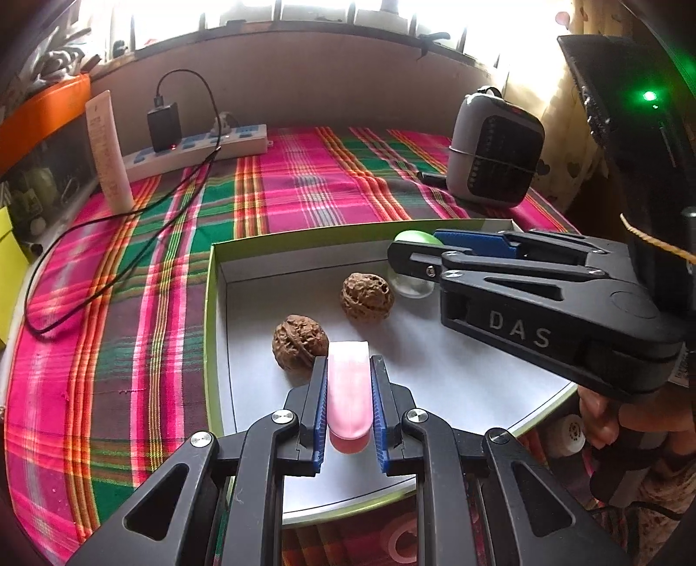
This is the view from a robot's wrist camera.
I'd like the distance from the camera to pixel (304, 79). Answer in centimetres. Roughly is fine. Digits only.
37

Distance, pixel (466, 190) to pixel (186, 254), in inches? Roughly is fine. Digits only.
11

